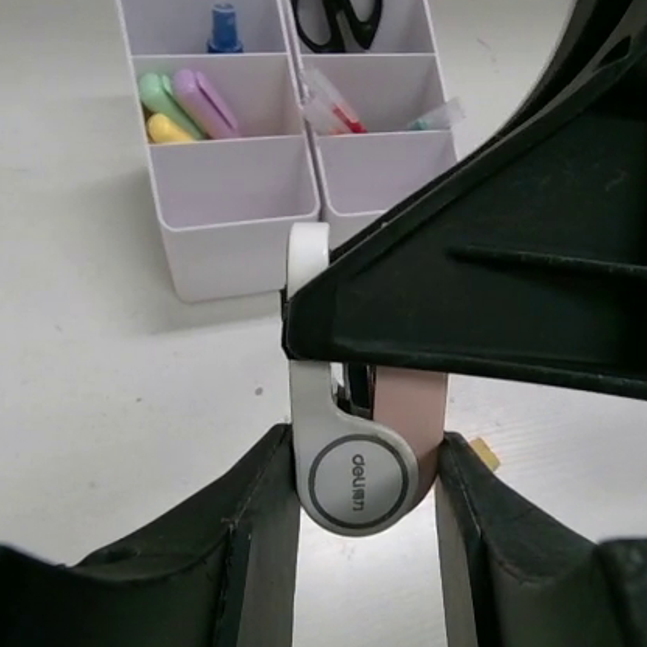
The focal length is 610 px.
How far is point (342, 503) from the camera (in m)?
0.128
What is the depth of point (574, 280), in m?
0.117
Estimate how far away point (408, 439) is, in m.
0.128
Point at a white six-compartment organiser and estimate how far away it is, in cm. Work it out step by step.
Position in the image: (229, 195)
Edges: (148, 150), (443, 98)
Size in pixels = √((443 - 148)² + (150 - 98)²) = 300 px
Actual size ≈ 19.4 cm
Distance = focal length × actual size / size in pixels = 610 × 19.4 / 300 = 39.4 cm
